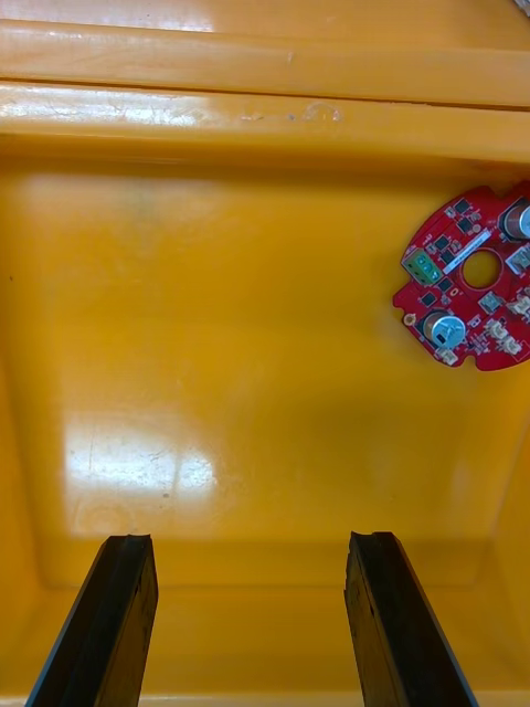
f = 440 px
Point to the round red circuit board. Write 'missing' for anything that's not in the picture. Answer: <470, 281>
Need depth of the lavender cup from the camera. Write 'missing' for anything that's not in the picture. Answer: missing
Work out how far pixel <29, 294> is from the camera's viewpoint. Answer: It's roughly 22.0 cm from the lens.
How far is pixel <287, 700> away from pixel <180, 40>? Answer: About 32.0 cm, straight-line.
